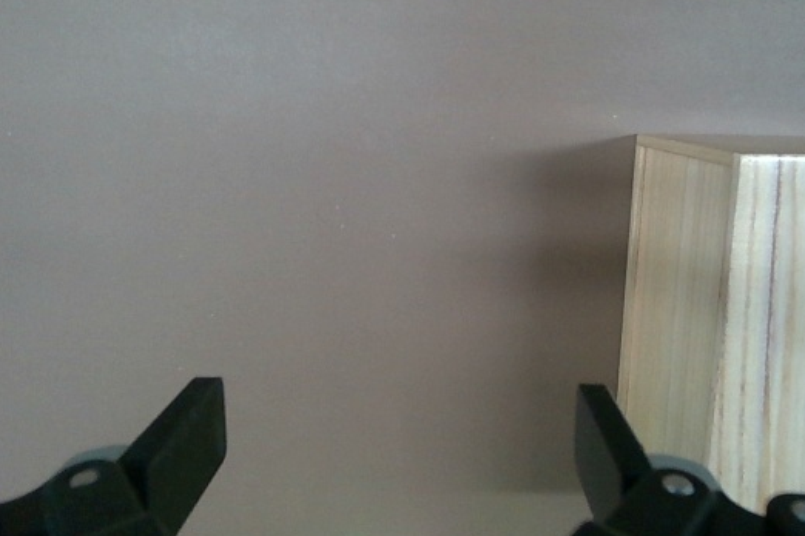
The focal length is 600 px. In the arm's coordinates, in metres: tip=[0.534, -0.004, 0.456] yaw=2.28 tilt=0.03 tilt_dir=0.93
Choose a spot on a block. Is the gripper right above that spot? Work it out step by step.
Block: pixel (774, 367)
Where the gripper would land: (426, 201)
Error right in the image: about 0.255 m
Error up in the image: about -0.100 m
Image right, in the arm's axes = (cos(yaw), sin(yaw)) = (cos(2.28), sin(2.28)) = (-0.651, 0.759)
Image up, in the arm's axes = (-sin(yaw), cos(yaw)) = (-0.759, -0.651)
Move = error right * image right + error up * image up = 0.255 * (-0.651, 0.759) + (-0.100) * (-0.759, -0.651) = (-0.090, 0.259) m
New position = tip + move = (0.534, -0.004) + (-0.090, 0.259) = (0.444, 0.255) m
Distance to move = sqrt((-0.090)^2 + 0.259^2) = 0.274 m
Lined up (within 0.02 m)? 0.274 >= 0.02, so no
